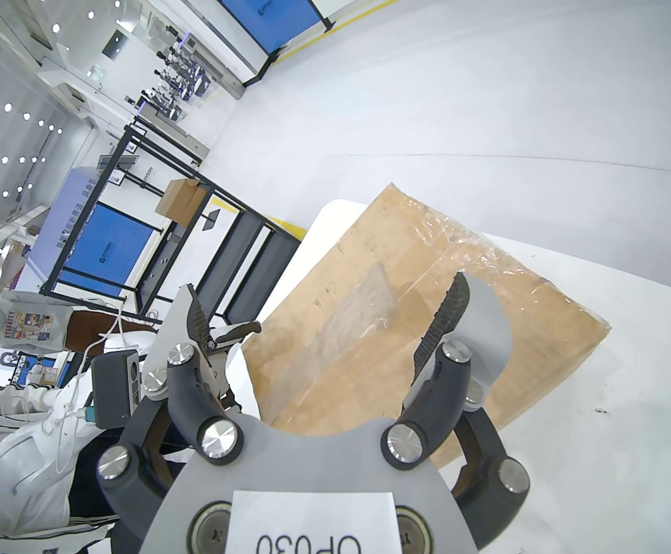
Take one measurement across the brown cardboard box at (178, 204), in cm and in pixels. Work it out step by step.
True size: about 21.0 cm
Opposite edges: (171, 219), (192, 179)
Size in pixels = sqrt((192 - 171)^2 + (219 - 179)^2) = 45 px
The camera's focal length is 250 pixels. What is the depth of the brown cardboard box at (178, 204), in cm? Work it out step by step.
Depth = focal length * true size / size in pixels = 250 * 21.0 / 45 = 116.7 cm
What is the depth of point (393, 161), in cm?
137.7
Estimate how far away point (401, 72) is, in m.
1.646
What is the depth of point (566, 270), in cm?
28.3
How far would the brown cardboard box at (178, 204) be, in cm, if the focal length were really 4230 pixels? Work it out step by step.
Depth = focal length * true size / size in pixels = 4230 * 21.0 / 45 = 1974.0 cm
